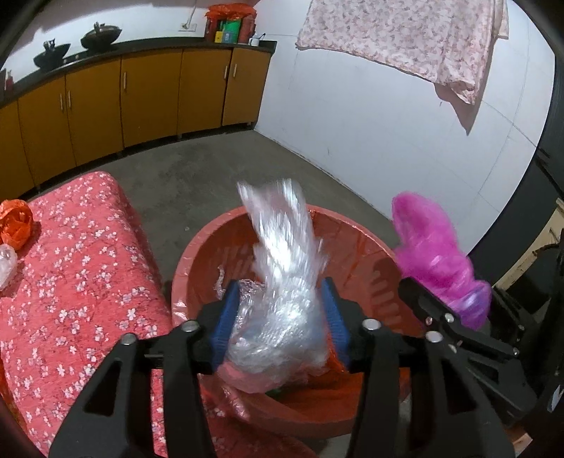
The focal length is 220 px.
the depth at the pink bag, in meters? Answer in a sentence. It may not be in the frame, in which case answer unknown.
Answer:
The pink bag has a depth from the camera of 0.129 m.
What depth does the camera see the red basket @ 212,240 at, in meters? Answer in a sentence. It may not be in the frame, in which case answer unknown.
Answer:
In camera coordinates, the red basket @ 212,240 has a depth of 0.217 m.
